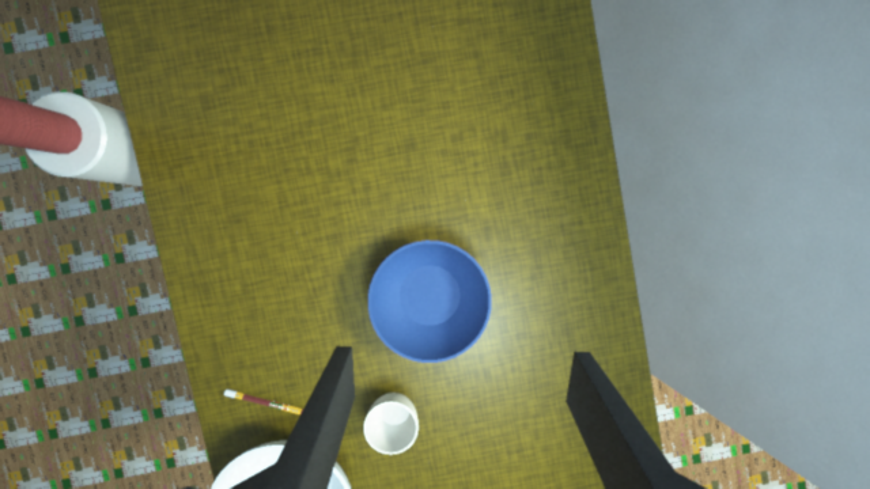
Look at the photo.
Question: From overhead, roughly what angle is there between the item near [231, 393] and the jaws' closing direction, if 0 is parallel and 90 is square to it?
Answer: ~14°

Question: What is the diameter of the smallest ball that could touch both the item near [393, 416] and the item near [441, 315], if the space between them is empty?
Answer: ~1.9 inches

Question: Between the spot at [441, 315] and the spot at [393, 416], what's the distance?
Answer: ~5.3 inches

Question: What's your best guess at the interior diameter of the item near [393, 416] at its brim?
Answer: ~2.2 inches

